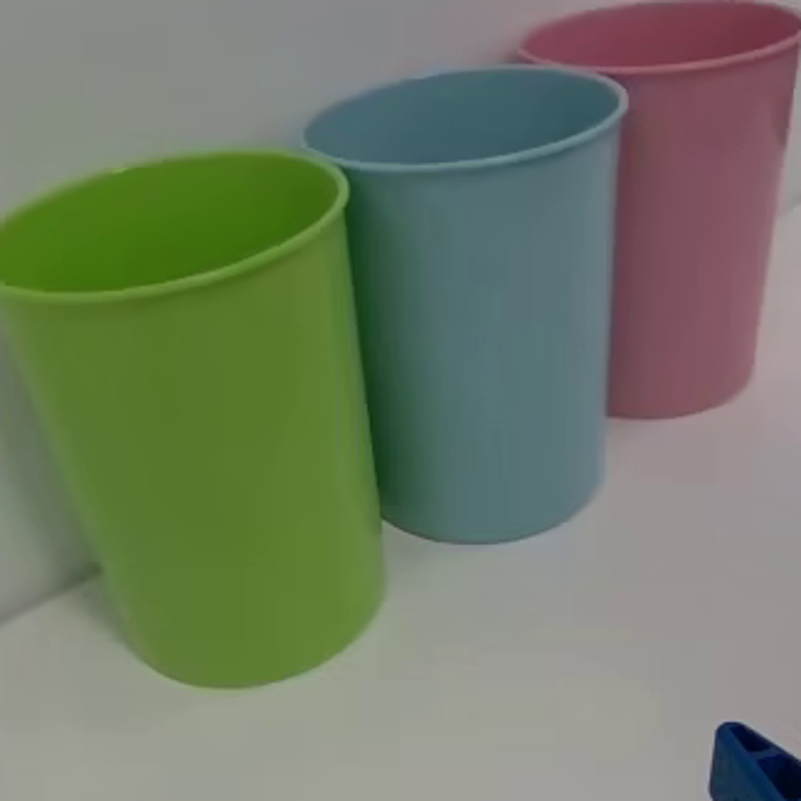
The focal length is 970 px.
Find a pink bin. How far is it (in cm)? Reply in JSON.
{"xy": [711, 107], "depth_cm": 51.9}
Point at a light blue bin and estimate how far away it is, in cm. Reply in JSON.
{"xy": [484, 240], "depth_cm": 45.0}
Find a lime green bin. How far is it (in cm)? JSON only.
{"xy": [198, 370], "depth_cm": 38.7}
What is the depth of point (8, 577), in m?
0.558
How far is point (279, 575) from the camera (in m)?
0.461
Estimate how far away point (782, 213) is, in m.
0.872
